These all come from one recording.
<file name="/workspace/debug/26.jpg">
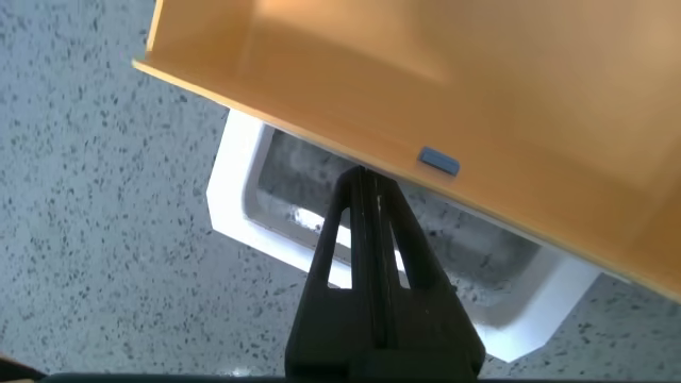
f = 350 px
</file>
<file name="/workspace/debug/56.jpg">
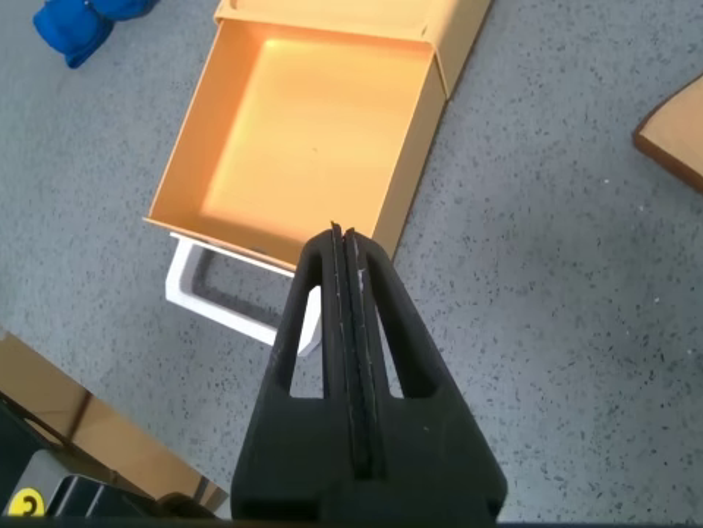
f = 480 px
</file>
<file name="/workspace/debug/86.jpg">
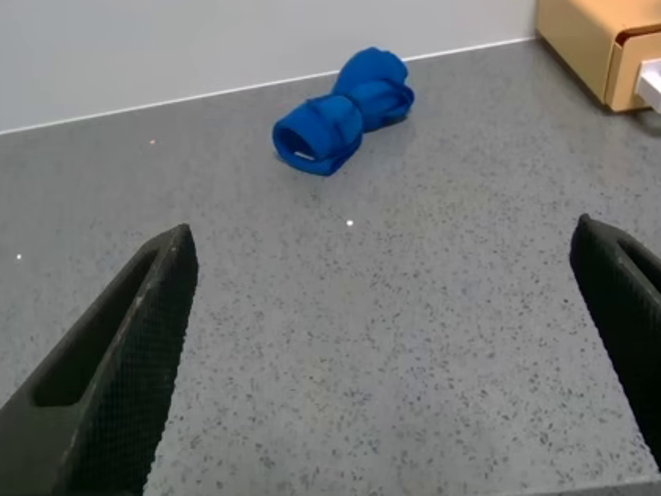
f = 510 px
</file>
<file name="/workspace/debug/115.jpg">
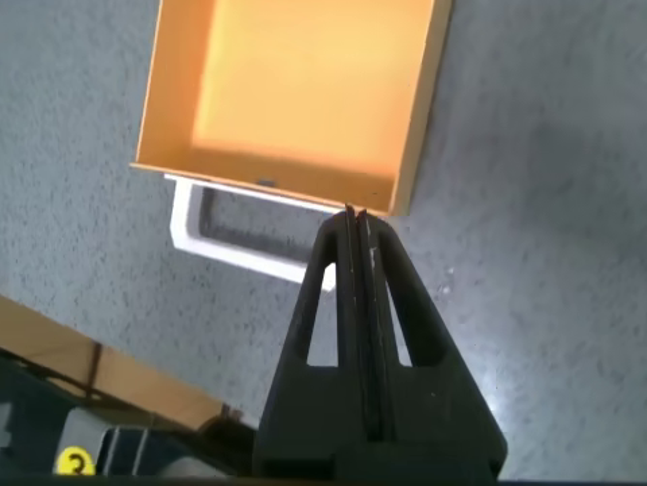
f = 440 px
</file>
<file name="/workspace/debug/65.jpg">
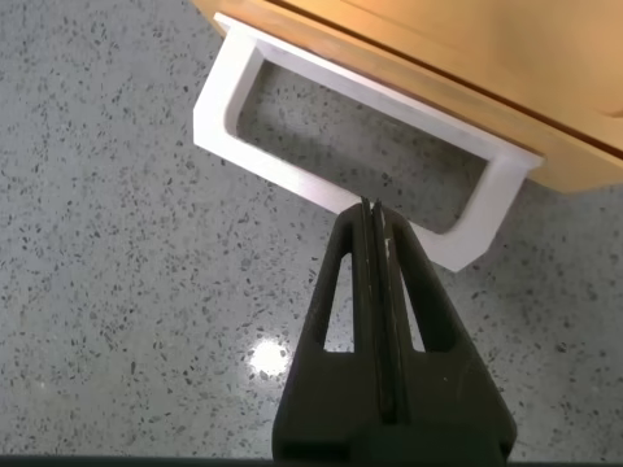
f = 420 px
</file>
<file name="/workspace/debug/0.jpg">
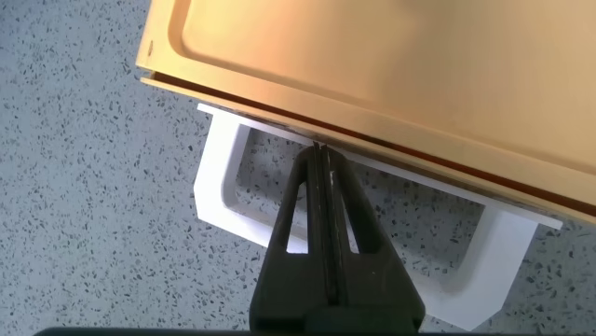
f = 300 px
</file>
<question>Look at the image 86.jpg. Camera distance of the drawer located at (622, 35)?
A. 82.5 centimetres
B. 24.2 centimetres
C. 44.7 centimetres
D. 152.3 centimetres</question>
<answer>C.</answer>
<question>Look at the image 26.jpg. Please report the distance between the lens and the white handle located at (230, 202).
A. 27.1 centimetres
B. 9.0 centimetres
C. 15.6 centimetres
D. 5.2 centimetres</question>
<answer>C.</answer>
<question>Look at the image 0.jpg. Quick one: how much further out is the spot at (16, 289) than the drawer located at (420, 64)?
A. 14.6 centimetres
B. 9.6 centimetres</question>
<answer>A.</answer>
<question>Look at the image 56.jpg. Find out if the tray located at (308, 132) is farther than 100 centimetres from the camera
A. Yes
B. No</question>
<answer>B.</answer>
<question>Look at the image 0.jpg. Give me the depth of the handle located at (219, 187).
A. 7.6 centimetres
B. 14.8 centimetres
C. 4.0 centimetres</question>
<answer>B.</answer>
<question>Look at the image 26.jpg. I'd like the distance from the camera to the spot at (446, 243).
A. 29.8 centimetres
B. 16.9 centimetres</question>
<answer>B.</answer>
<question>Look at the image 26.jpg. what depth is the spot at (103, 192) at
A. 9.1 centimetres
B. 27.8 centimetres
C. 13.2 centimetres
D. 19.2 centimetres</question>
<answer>D.</answer>
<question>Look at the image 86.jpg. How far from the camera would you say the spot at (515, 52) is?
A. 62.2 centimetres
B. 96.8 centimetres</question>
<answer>A.</answer>
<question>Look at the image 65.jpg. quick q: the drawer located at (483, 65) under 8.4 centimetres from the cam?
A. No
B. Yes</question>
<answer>A.</answer>
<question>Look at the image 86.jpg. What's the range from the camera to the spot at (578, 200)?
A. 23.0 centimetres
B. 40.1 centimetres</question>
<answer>B.</answer>
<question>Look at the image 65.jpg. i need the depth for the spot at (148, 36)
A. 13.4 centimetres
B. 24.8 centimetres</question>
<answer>B.</answer>
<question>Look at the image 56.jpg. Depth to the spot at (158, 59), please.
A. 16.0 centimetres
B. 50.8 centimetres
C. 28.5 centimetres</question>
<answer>B.</answer>
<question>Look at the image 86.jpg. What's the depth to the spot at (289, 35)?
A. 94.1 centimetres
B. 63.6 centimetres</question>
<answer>B.</answer>
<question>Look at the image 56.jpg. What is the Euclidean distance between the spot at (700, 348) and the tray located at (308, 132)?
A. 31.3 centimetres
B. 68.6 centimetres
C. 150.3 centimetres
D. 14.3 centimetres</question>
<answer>A.</answer>
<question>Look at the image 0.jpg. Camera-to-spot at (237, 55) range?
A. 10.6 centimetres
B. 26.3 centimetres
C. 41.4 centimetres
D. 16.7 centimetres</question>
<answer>A.</answer>
